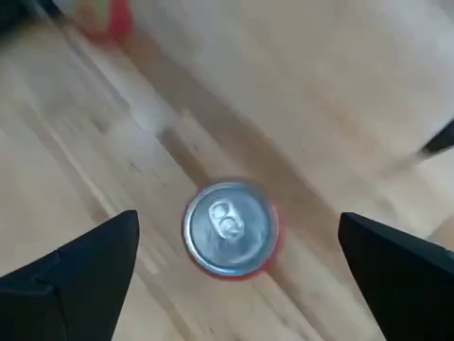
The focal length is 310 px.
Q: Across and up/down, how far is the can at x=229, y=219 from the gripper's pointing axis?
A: 0.4 cm to the left / 3.9 cm down
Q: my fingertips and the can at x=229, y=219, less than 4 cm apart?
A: no
